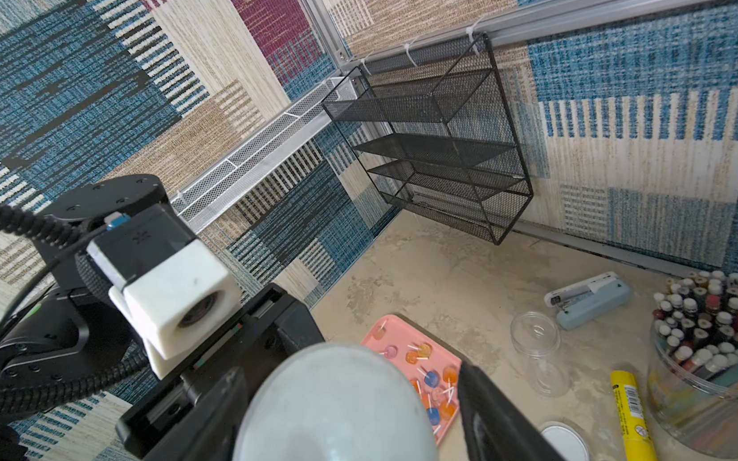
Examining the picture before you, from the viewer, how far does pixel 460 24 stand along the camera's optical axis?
45.1 cm

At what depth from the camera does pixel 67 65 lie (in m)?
0.46

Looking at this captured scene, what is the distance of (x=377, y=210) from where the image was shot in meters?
0.92

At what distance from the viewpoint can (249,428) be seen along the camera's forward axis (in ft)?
0.28

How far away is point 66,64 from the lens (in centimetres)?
45.4

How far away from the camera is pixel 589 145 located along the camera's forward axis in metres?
0.47

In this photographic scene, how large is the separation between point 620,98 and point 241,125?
2.134 feet

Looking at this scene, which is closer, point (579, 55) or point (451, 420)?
point (579, 55)

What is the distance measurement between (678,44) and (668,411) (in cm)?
36.5

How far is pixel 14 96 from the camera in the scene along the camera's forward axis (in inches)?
16.91

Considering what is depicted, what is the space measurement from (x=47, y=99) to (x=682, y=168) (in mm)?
938

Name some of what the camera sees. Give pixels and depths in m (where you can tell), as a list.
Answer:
- stapler (588, 297): 0.471 m
- empty clear jar (535, 350)

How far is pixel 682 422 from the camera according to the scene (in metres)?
0.34

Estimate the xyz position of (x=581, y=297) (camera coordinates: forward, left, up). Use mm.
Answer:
(477, -321, -92)

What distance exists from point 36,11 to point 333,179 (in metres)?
0.59

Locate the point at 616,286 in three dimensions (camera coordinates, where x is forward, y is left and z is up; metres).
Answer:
(0.463, -0.360, -0.075)

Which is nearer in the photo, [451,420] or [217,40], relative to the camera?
[451,420]
